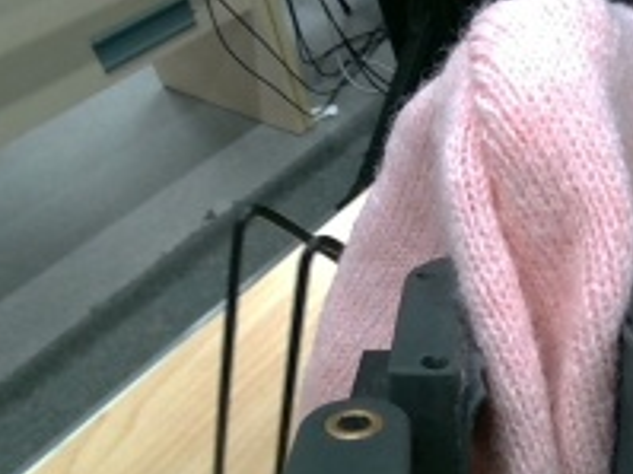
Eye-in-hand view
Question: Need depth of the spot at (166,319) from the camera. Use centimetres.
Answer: About 133.3 cm from the camera.

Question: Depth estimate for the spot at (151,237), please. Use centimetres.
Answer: 153.3 cm or so.

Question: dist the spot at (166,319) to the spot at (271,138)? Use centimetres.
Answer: It comes to 57.1 cm.

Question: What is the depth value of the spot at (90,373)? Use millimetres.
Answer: 1277 mm.

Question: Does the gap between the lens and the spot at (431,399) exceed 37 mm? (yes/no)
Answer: Yes

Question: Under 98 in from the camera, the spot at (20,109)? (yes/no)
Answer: Yes

